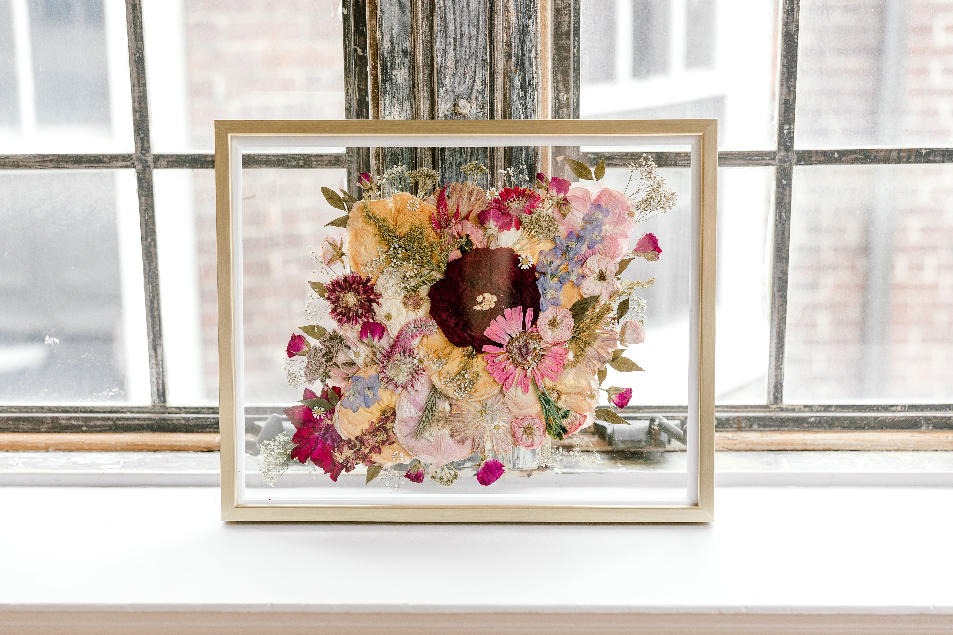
The gold picture frame near (486, 138) appears at a camera distance of fifty-one centimetres.
The real-world distance between the framed pressed flower art near (463, 322) and the gold picture frame near (486, 138) is approximately fifteen centimetres.
The z-distance from the camera to the dried flower bouquet is forty-eight centimetres.
